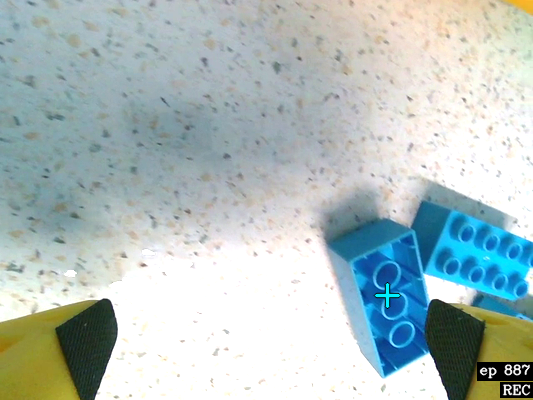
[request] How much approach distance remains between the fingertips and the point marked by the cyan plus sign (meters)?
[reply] 0.037 meters
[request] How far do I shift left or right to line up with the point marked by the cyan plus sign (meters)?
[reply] 0.050 meters right
